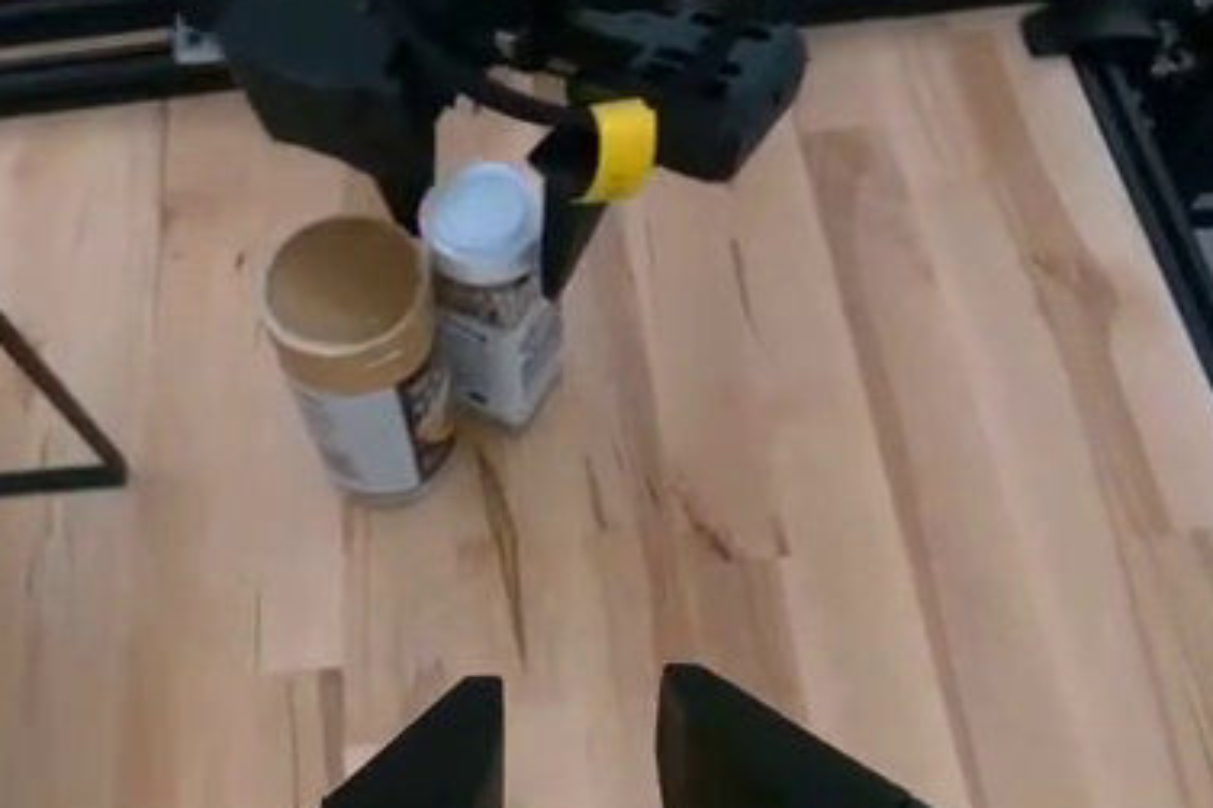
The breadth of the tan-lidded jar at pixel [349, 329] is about fifty-one millimetres.
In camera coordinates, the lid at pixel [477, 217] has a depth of three hundred fifty-six millimetres.
